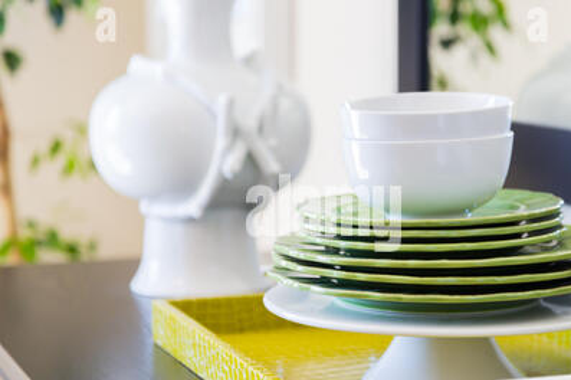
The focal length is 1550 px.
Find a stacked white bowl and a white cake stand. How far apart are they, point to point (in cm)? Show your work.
Stacked white bowl: at (429, 150), depth ≈ 129.7 cm
White cake stand: at (443, 340), depth ≈ 135.9 cm
Gap across the image ≈ 16.4 cm
Depth gap = 135.9 − 129.7 = 6.2 cm
Straight-line distance = √(gap across the image² + depth gap²) = √(16.4² + 6.2²) = 17.5 cm
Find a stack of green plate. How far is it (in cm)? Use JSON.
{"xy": [442, 256], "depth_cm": 131.6}
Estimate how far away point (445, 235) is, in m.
1.292
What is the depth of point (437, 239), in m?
1.305
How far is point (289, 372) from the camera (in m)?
1.488
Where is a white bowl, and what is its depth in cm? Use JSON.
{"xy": [427, 117], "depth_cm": 129.5}
